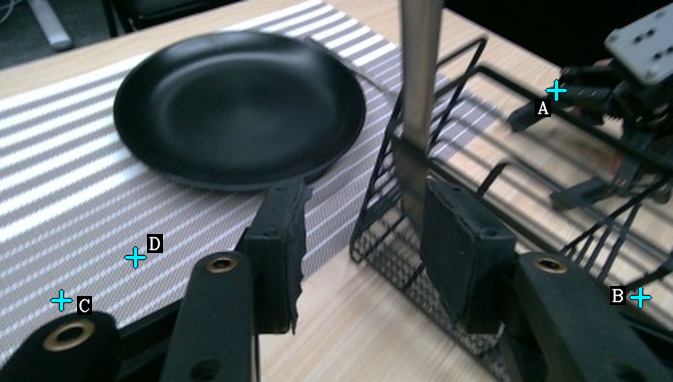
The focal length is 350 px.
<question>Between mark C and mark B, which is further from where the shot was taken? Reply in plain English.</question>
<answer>Mark B is further away.</answer>
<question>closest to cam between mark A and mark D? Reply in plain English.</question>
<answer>Looks like mark D.</answer>
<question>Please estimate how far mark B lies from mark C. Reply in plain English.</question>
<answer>They're about 0.389 m apart.</answer>
